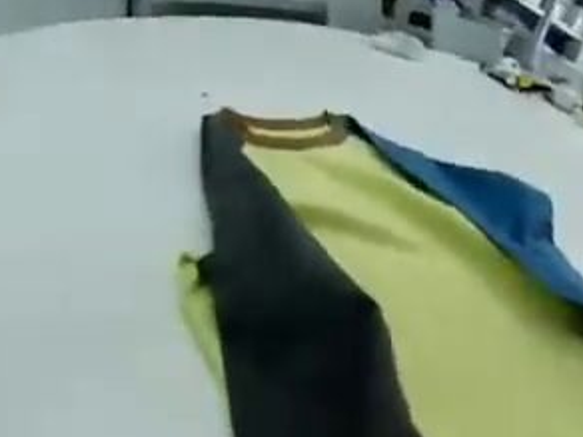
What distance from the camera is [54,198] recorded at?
265 mm

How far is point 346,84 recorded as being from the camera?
2.013 feet

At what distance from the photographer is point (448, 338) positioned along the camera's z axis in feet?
0.74

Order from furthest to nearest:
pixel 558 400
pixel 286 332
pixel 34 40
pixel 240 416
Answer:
pixel 34 40 > pixel 558 400 > pixel 286 332 > pixel 240 416

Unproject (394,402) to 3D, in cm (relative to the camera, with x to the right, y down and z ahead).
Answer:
(3.7, 6.5, 13.8)

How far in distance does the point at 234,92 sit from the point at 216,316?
13.69 inches

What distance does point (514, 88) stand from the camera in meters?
1.15

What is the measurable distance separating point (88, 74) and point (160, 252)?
14.68 inches

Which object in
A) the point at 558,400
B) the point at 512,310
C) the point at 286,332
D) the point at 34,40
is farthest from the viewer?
the point at 34,40

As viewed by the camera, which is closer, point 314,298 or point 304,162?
point 314,298

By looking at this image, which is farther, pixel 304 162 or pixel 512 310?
pixel 304 162

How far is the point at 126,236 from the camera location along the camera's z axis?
247 millimetres

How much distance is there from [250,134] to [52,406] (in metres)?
0.28

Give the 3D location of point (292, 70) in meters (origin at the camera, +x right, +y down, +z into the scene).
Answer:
(-0.003, -0.226, 0.619)

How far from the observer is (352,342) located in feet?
0.53

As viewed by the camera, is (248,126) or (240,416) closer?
(240,416)

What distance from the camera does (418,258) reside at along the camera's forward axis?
0.28m

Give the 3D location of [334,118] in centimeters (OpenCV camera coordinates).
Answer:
(4.3, -10.8, 44.4)

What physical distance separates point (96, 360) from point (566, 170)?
0.71 m

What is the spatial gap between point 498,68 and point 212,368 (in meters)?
1.34

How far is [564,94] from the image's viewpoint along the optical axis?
3.894ft

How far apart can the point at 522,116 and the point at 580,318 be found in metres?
0.73

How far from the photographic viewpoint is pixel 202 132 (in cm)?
34.6
